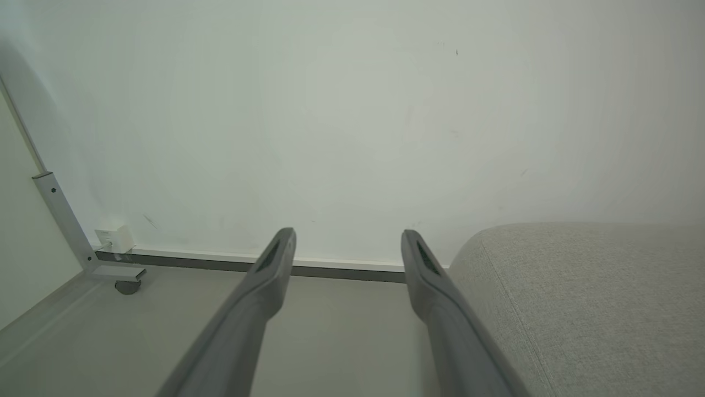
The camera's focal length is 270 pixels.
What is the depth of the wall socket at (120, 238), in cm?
82.7
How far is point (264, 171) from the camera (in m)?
0.70
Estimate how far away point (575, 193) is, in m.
0.60
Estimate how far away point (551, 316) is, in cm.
27.0
